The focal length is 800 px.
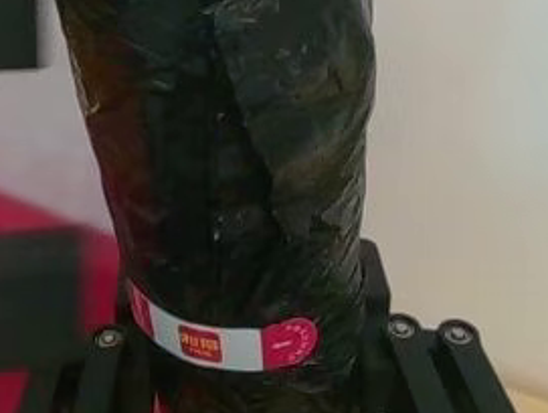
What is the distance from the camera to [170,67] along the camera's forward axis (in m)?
0.095

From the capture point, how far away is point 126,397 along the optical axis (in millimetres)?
143

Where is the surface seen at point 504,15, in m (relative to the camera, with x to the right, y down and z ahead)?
(0.065, -0.054, 0.223)

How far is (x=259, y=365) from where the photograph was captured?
133 mm

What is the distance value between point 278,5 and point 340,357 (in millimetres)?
71

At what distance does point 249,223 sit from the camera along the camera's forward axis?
113 mm

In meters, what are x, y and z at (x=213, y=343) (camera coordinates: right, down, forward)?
(-0.010, 0.021, 0.130)

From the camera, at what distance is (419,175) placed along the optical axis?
266 millimetres

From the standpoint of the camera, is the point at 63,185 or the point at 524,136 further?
the point at 63,185

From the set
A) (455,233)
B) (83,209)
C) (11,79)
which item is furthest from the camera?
(83,209)

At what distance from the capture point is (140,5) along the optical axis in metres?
0.089

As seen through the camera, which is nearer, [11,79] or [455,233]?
[455,233]

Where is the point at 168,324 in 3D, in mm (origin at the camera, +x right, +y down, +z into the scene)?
(-17, 19, 131)

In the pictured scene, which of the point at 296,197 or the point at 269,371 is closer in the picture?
the point at 296,197

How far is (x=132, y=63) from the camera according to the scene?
96 millimetres

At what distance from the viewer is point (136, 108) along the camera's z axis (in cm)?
10.1

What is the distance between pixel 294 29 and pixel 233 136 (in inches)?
0.65

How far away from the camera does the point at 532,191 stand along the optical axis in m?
0.255

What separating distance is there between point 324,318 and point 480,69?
0.426 feet

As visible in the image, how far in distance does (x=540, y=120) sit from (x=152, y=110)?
16.8 centimetres

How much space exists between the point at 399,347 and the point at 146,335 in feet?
0.147

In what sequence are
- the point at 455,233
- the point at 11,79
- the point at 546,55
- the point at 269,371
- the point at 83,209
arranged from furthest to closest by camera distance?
1. the point at 83,209
2. the point at 11,79
3. the point at 455,233
4. the point at 546,55
5. the point at 269,371
